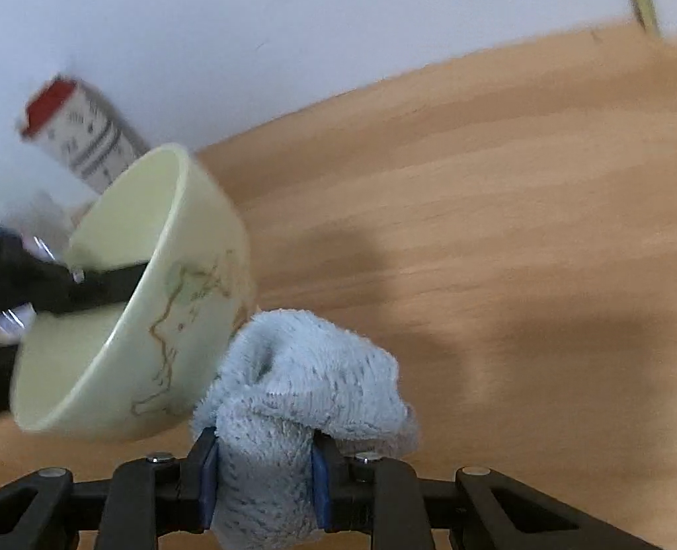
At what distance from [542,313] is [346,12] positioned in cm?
28.5

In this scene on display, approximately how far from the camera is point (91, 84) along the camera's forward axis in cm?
46.8

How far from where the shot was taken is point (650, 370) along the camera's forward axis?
163 millimetres

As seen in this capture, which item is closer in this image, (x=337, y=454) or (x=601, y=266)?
(x=337, y=454)

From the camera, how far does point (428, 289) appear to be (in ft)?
0.793

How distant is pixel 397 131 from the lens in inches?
13.67

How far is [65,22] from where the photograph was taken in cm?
41.0

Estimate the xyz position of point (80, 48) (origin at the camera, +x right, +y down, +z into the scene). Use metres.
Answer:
(-0.264, -0.250, 0.435)

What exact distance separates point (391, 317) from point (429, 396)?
51 mm

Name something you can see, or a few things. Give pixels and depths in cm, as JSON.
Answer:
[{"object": "wooden table", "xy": [536, 212], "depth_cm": 24.0}, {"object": "pale bowl", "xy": [166, 298], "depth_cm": 12.3}, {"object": "blue-grey cloth", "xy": [305, 391], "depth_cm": 10.9}]

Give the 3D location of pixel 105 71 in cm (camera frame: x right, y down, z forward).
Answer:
(-24.0, -22.5, 45.4)

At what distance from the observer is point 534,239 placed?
230 mm

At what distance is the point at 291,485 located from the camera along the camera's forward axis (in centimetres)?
10.9

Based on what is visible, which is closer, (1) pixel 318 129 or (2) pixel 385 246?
(2) pixel 385 246

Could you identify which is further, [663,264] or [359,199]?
[359,199]

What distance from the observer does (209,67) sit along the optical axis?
43.3cm

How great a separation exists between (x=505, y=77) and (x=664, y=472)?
0.287m

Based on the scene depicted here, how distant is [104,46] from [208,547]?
0.470 metres
